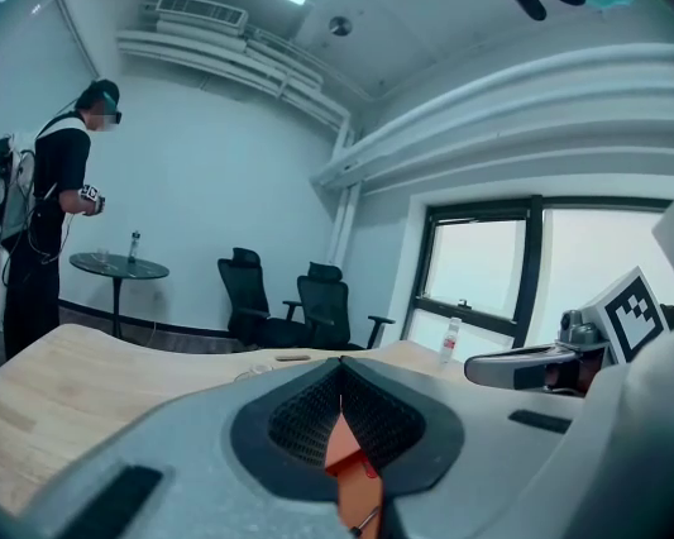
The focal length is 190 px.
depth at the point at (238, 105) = 5.0 feet
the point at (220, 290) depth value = 5.7 feet
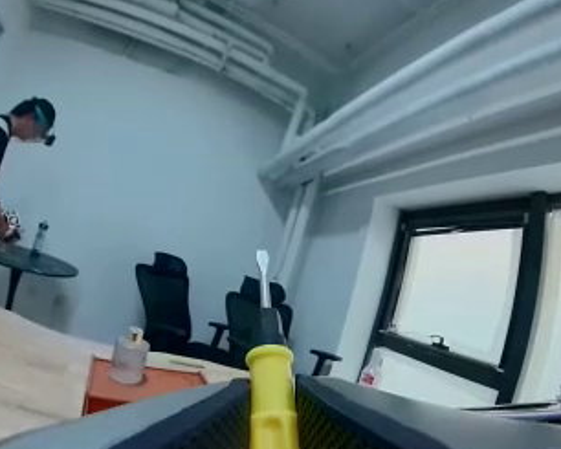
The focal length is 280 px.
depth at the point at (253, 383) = 0.3 feet
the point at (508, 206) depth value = 4.1 feet
